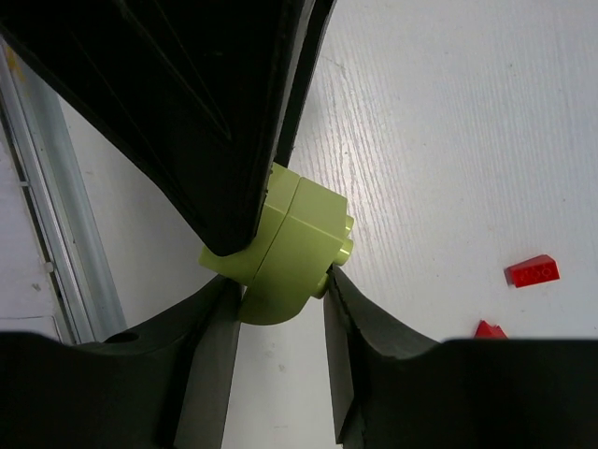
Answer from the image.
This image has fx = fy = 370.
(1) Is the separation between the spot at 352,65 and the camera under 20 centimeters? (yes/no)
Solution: No.
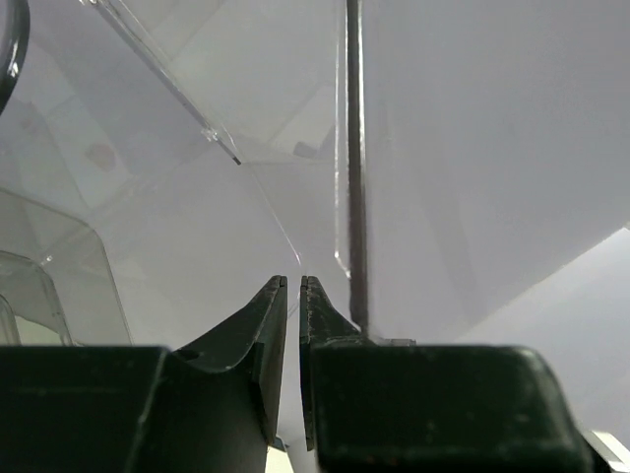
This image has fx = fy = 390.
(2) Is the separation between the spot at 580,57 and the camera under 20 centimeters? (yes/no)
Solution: No.
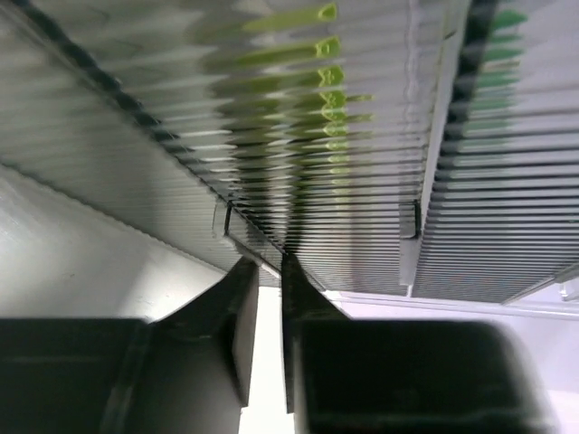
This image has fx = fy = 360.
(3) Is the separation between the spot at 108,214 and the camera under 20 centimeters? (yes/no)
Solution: Yes.
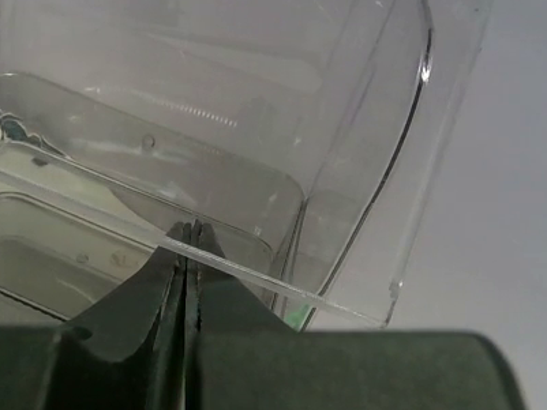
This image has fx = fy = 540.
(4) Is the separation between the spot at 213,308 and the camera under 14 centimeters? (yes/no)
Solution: Yes.
